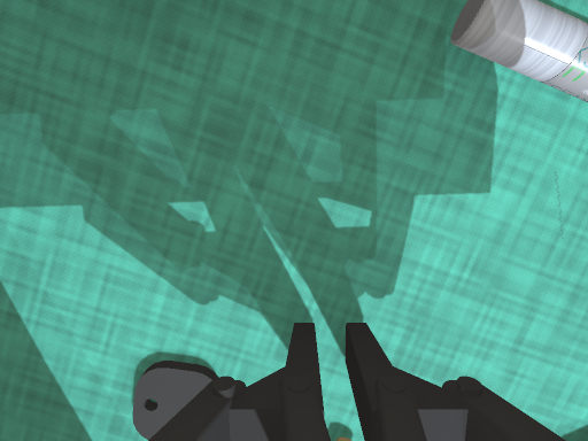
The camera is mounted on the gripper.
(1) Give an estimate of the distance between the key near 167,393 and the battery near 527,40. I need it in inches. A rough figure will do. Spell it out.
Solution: Five inches.
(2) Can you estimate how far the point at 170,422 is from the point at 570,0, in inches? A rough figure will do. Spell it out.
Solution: Five inches.
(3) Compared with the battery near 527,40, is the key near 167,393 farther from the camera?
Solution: Yep.
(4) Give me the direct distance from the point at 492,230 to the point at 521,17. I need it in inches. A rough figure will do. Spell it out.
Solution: Two inches.
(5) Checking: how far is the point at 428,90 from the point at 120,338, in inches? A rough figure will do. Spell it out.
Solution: Four inches.
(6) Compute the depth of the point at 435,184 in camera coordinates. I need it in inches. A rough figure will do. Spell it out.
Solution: Four inches.
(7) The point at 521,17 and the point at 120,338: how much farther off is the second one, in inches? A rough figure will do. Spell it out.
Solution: One inch.
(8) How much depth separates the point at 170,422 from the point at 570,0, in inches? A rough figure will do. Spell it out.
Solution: One inch.
